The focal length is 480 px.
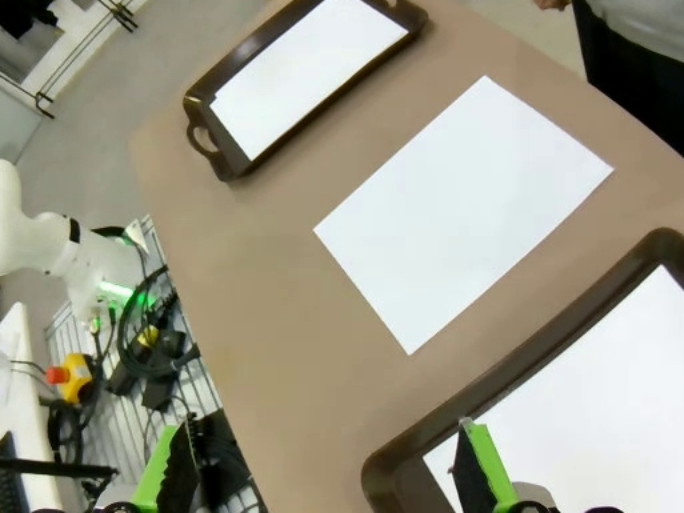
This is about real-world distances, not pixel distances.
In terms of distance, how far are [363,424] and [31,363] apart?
2.972ft

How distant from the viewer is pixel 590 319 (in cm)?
40.6

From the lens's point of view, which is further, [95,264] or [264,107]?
[95,264]

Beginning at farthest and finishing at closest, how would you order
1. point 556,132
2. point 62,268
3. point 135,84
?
1. point 135,84
2. point 62,268
3. point 556,132

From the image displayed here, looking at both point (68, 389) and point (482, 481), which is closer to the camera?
point (482, 481)

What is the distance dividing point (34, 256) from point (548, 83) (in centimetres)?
84.1

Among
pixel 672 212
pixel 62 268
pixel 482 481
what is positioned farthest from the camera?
pixel 62 268

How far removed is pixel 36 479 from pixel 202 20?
2779 mm

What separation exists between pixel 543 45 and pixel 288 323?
157.5 cm

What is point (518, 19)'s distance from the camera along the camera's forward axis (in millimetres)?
1678

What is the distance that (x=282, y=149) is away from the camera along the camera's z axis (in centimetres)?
68.5

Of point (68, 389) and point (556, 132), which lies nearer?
point (556, 132)

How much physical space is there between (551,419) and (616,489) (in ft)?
0.301

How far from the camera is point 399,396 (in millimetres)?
470

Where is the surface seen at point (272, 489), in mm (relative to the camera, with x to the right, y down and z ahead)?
(-77, 260, 491)

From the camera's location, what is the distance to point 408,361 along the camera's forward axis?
48.0 centimetres

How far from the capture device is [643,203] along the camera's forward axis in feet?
1.389

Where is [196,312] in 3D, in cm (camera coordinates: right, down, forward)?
(-20.1, 7.6, 64.4)

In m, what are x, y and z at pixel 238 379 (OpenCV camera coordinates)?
(-0.128, 0.150, 0.570)

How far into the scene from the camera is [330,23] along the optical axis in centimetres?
74.6

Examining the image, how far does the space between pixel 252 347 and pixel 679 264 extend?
19.10 inches

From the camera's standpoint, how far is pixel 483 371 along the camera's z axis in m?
0.442

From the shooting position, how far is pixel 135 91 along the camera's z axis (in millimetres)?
2770
